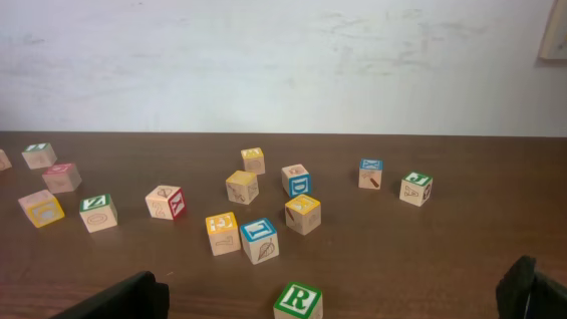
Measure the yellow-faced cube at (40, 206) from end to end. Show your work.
Real size ≈ 4.1 cm
Edges: (35, 192), (47, 223)
Apparent size = √((47 - 35)² + (223 - 192)²) = 33 px
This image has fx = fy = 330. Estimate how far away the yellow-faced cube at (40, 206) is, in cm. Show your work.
Distance from the camera = focal length · real size / apparent size = 330 · 4.1 / 33 = 41.0 cm
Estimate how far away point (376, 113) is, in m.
0.607
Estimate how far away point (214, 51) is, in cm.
56.6
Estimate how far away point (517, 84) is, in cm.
56.6
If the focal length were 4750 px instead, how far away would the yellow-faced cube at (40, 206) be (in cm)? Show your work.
Distance from the camera = focal length · real size / apparent size = 4750 · 4.1 / 33 = 590.2 cm
